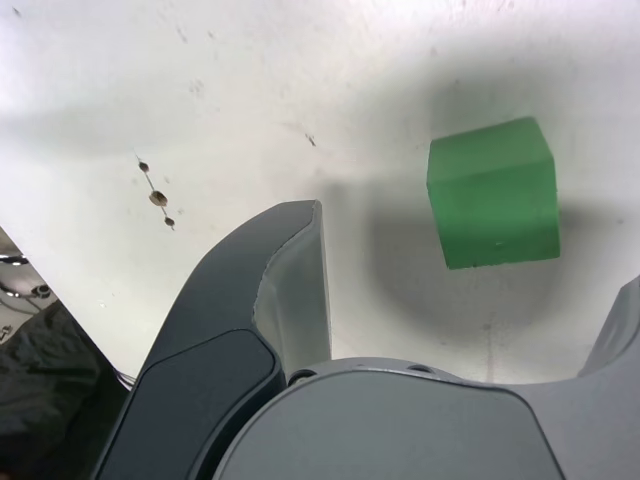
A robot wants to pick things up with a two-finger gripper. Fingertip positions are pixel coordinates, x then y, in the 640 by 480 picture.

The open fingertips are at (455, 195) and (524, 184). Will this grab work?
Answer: No

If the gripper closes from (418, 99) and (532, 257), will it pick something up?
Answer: Yes

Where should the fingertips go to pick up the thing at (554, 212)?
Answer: [[412, 196], [576, 165]]

